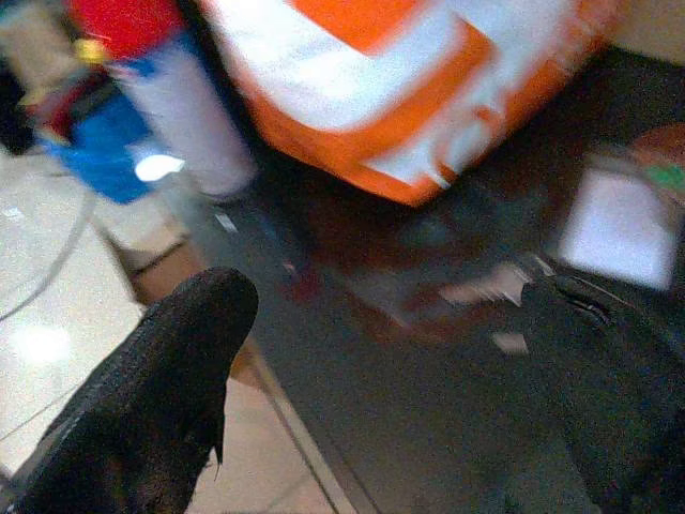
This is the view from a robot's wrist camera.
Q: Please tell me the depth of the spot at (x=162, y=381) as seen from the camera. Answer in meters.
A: It's about 0.065 meters away.
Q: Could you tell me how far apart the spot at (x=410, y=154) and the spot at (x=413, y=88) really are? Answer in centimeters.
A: Around 4.9 centimeters.
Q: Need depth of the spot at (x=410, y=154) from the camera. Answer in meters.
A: Around 0.313 meters.
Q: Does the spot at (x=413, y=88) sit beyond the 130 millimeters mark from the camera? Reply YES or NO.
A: YES
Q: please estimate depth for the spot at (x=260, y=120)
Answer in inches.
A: Somewhere near 13.8 inches.
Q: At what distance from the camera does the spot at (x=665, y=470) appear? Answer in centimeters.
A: The spot at (x=665, y=470) sits about 6.1 centimeters away.
